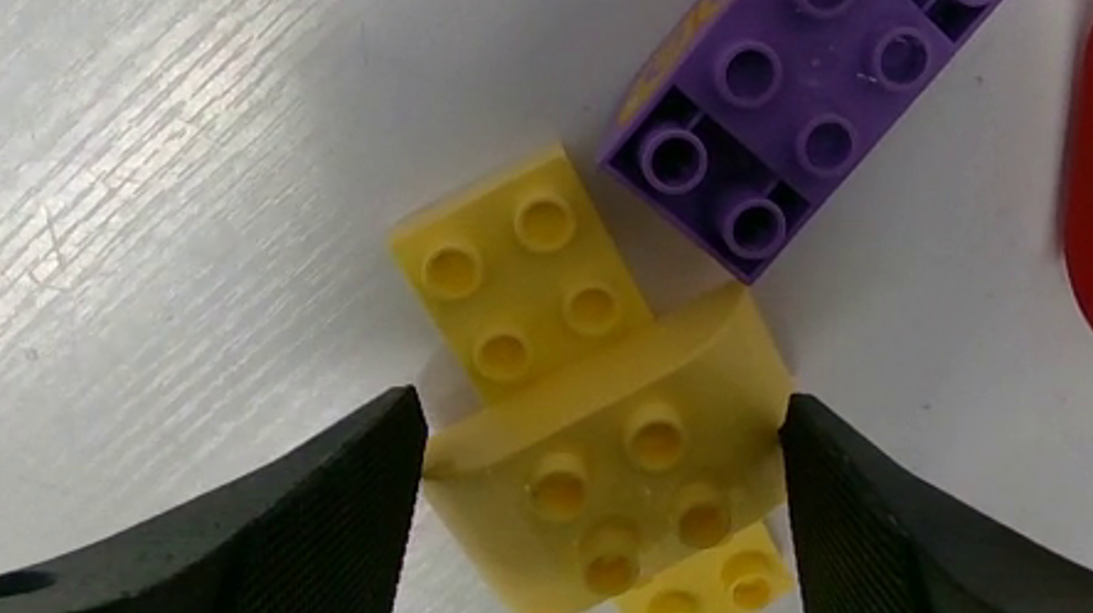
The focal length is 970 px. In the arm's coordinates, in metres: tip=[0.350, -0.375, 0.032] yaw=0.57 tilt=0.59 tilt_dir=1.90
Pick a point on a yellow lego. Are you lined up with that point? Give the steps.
Yellow lego: at (523, 281)
Going straight down, the gripper lands at: (598, 408)
Gap right in the picture ≈ -0.011 m
Gap up in the picture ≈ 0.020 m
Picture right, in the arm's axes = (cos(yaw), sin(yaw)) = (cos(0.57), sin(0.57)) = (0.842, 0.540)
Picture up, in the arm's axes = (-sin(yaw), cos(yaw)) = (-0.540, 0.842)
Move = gap right * picture right + gap up * picture up = -0.011 * (0.842, 0.540) + 0.020 * (-0.540, 0.842) = (-0.020, 0.011) m
Goal = tip + move = (0.350, -0.375) + (-0.020, 0.011) = (0.330, -0.364) m
Distance to move = sqrt((-0.020)^2 + 0.011^2) = 0.023 m
Lined up (within 0.02 m)? 0.023 >= 0.02, so no
